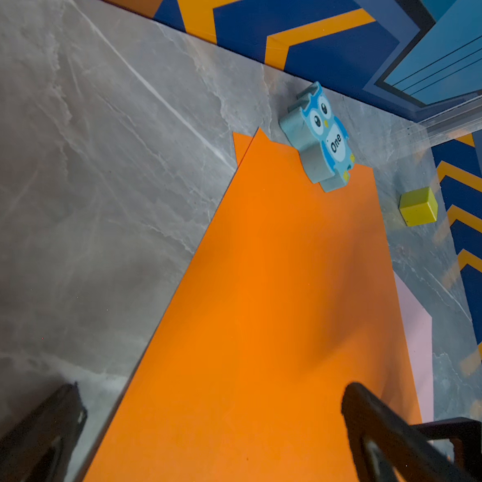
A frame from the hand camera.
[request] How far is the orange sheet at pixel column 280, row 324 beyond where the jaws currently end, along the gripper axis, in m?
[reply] 0.069 m
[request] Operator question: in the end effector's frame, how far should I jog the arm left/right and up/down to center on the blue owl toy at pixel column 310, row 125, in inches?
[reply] Right by 2.8 in; up by 2.7 in
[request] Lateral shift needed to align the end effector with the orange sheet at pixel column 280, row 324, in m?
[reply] Right by 0.042 m
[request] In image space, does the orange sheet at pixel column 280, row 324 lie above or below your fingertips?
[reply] Above
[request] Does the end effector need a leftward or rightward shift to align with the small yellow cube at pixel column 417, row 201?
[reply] Right
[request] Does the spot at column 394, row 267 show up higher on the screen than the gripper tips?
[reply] Yes
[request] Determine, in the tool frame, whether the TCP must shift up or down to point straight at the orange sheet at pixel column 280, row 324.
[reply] Down
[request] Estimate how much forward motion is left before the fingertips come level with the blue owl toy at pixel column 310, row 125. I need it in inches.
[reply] 5.9 in
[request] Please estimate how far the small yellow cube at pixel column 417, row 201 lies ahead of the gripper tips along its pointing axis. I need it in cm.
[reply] 24.8 cm
